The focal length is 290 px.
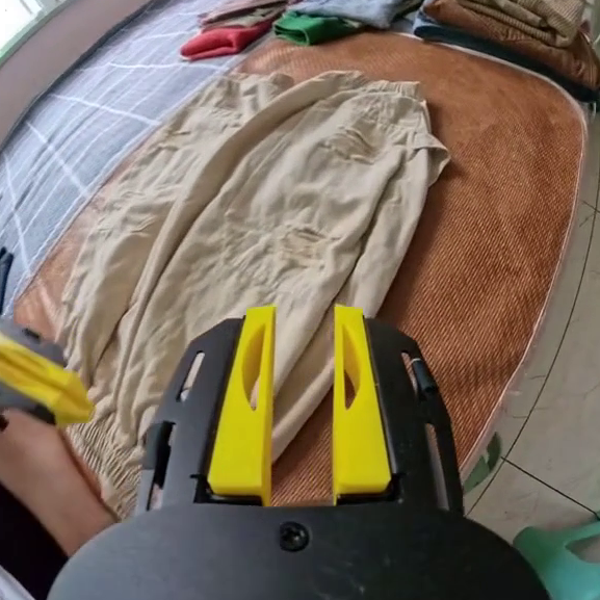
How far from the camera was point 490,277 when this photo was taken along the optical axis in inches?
9.69

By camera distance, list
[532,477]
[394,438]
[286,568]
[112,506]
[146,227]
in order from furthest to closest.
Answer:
[532,477], [146,227], [112,506], [394,438], [286,568]

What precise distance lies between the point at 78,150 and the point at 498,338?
0.910 metres

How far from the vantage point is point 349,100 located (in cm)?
36.1

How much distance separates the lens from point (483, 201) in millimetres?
274

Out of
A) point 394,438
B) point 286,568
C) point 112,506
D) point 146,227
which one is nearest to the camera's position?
point 286,568

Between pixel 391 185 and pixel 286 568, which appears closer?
pixel 286 568

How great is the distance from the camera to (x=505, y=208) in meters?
0.266

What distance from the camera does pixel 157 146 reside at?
0.442 m

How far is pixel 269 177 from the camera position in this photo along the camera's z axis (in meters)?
0.329

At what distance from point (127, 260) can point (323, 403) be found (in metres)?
0.292

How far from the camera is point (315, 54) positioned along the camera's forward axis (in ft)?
1.467

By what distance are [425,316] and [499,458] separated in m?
0.646

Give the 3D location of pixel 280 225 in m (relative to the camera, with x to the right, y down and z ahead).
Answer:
(-0.021, -0.079, 0.303)

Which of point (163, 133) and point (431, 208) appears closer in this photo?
point (431, 208)

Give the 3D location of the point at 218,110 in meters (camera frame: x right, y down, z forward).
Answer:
(-0.142, -0.326, 0.435)

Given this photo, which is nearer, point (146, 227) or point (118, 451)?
point (118, 451)

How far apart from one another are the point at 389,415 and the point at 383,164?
0.307 metres

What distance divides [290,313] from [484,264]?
0.196 m

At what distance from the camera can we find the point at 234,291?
28.6cm

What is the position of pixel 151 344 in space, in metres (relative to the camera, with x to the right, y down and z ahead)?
(-0.151, 0.044, 0.273)

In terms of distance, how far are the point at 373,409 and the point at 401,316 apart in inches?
7.62

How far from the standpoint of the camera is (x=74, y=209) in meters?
0.452
